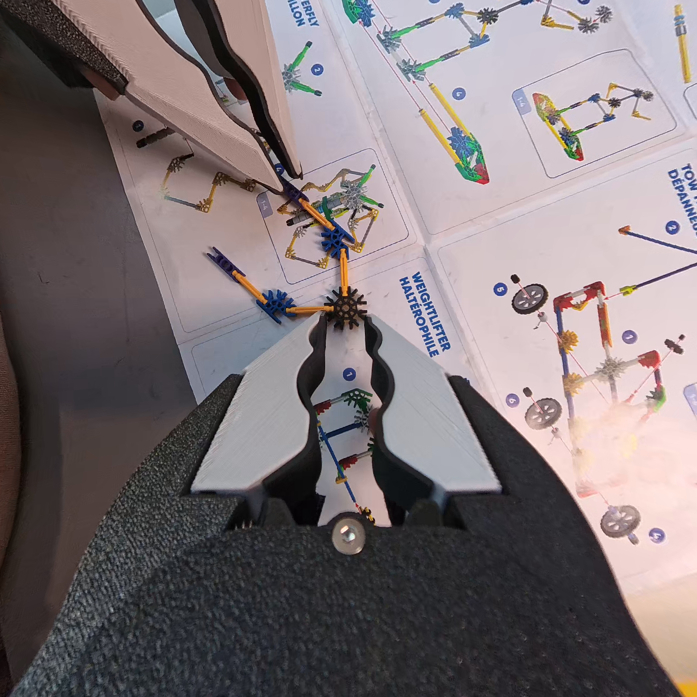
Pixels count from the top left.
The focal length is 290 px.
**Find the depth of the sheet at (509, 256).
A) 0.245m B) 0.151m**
B)

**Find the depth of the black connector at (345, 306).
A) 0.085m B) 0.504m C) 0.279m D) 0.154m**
D)

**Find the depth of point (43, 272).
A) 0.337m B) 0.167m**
B)

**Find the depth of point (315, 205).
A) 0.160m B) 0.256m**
A)

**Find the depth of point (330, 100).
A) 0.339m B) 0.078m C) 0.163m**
C)

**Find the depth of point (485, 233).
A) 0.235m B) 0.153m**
B)

